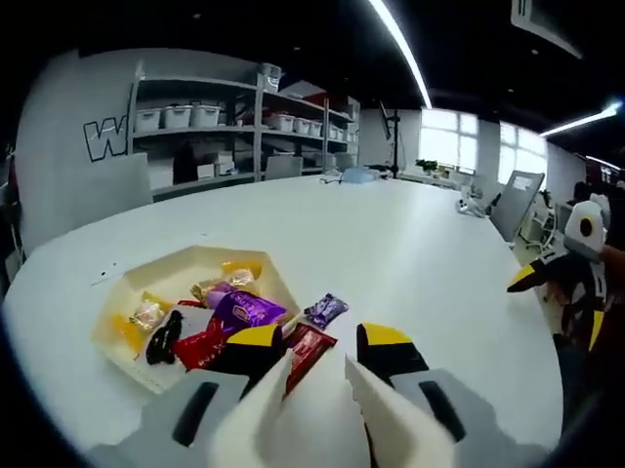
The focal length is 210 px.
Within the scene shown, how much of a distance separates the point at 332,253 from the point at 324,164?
329.1cm

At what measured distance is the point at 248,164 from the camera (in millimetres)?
2751

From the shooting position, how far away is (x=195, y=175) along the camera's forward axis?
80.56 inches

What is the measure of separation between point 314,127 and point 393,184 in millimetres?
2275

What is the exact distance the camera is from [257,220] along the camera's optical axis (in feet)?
1.513

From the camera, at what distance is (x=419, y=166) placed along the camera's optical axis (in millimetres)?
3200

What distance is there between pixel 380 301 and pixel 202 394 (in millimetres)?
198

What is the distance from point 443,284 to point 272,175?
238.8cm

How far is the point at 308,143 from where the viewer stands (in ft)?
11.496

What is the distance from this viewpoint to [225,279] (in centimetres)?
19.8

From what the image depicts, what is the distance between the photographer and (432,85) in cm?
301.3

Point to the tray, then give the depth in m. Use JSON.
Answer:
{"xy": [161, 277], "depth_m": 0.201}

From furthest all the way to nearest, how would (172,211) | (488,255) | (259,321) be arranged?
(172,211) → (488,255) → (259,321)

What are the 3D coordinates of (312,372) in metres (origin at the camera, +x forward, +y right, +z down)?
(0.129, -0.004, 0.103)

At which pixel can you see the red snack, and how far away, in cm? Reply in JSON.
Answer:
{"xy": [311, 349], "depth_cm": 13.6}

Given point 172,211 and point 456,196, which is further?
point 456,196

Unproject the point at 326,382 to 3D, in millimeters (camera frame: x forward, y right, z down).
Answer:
(121, 7, 107)

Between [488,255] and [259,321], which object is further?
[488,255]

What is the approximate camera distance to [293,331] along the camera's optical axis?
0.496 feet
